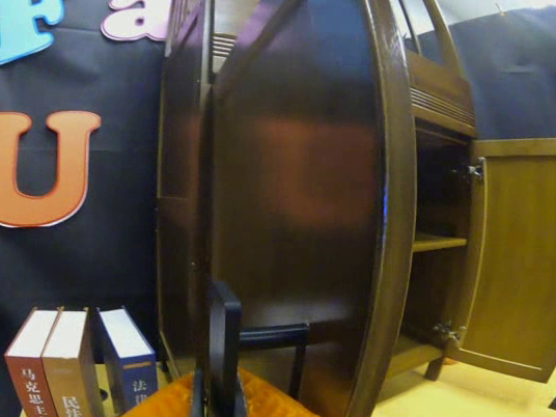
Does the spot at pixel (348, 253) appear deeper in the image than the spot at pixel (68, 112)? Return JSON. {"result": false}
I want to know how far the spot at pixel (142, 173) is from the camera. In mm, please. Roughly is fine. Return JSON. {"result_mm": 689}
distance camera the spot at pixel (491, 269)
In mm, please. Roughly is fine. Return JSON. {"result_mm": 526}
